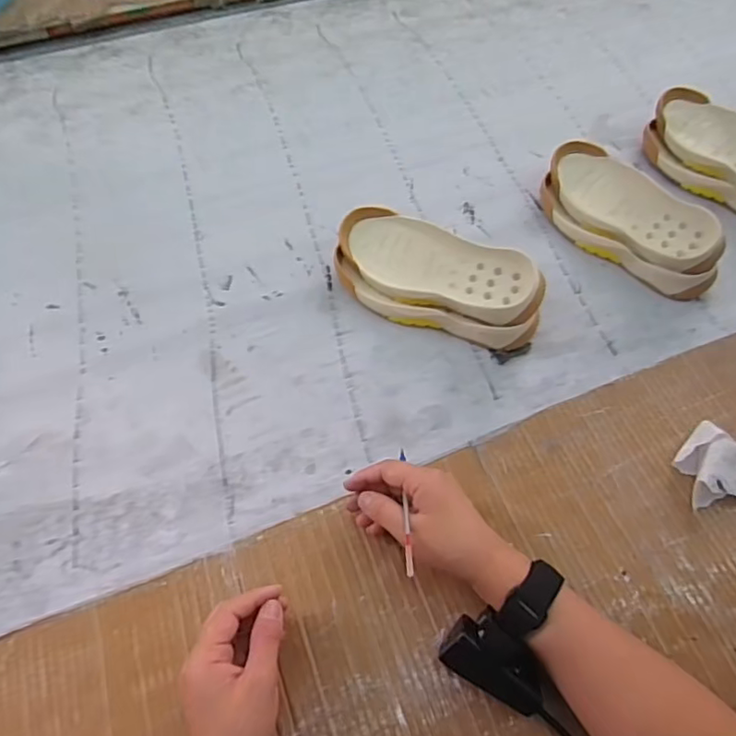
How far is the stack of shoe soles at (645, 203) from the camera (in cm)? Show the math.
Endpoints: (551, 163), (719, 259)
Real size ≈ 21.9 cm
Apparent size = sqrt((719 - 551)^2 + (259 - 163)^2) = 193 px
Focal length ≈ 580 px
Distance = focal length * real size / apparent size = 580 * 21.9 / 193 = 65.8 cm
